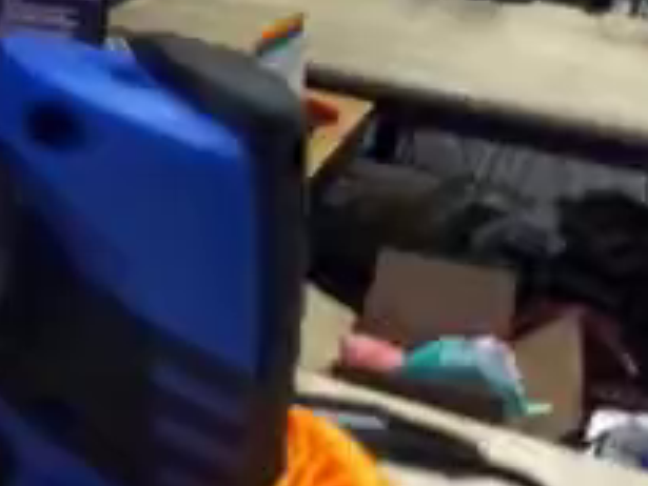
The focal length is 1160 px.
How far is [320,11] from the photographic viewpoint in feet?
8.156

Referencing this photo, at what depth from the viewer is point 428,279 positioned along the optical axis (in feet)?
4.097

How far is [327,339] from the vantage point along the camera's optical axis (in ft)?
3.831

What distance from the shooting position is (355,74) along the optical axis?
2.110 m

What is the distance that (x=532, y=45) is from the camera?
2472 millimetres

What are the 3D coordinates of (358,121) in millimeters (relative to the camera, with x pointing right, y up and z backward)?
(47, 182, -1793)

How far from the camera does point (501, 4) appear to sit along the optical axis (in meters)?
2.780

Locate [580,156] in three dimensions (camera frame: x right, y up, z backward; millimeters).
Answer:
(419, 144, -2084)

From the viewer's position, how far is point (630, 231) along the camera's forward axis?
2785 mm

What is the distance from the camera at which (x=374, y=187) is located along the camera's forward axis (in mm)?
2581

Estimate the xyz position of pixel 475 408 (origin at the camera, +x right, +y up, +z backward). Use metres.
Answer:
(0.127, -0.144, -1.032)

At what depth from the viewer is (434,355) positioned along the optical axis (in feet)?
3.426
